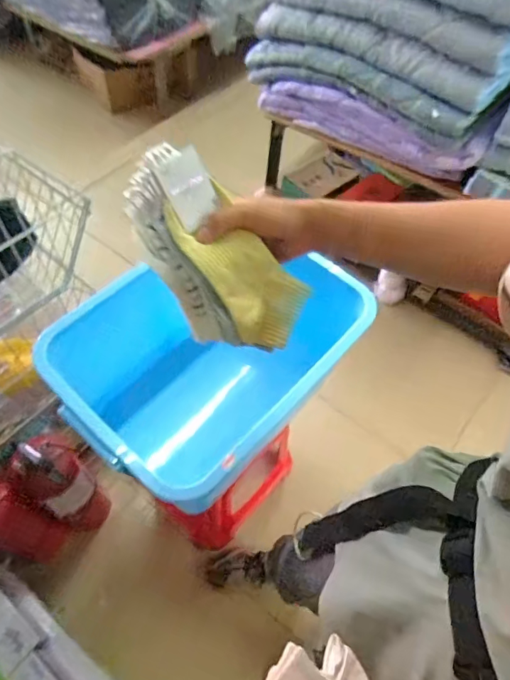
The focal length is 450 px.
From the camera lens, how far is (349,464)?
1.490 meters

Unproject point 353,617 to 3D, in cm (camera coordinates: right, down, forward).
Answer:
(9.0, 25.3, 41.2)

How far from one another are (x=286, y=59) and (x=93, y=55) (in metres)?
1.254

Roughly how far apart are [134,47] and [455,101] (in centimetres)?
159.5

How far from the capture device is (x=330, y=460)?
148.7cm

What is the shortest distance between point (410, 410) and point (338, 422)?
235 millimetres

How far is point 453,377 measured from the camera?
142.4 centimetres

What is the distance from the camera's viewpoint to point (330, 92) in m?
1.270

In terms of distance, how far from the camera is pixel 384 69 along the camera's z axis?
1.156 meters

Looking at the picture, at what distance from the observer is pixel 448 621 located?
335mm

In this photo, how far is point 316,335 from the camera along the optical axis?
1258 mm

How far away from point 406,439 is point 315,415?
308mm

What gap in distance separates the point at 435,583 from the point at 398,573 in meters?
0.034

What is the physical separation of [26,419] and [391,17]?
1.298 m

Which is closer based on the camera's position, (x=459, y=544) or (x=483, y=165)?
(x=459, y=544)

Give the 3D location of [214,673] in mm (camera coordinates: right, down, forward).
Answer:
(-139, 1134, 1538)

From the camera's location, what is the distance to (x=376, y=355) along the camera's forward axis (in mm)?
1447

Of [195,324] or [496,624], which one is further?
[195,324]

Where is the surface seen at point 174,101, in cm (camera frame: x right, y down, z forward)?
(-44.3, -131.0, 248.8)

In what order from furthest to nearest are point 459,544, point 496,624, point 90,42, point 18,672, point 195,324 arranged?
1. point 90,42
2. point 18,672
3. point 195,324
4. point 459,544
5. point 496,624

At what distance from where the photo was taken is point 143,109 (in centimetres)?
250.4

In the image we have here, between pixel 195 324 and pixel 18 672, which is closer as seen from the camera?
pixel 195 324

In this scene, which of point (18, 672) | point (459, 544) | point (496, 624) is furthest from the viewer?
point (18, 672)
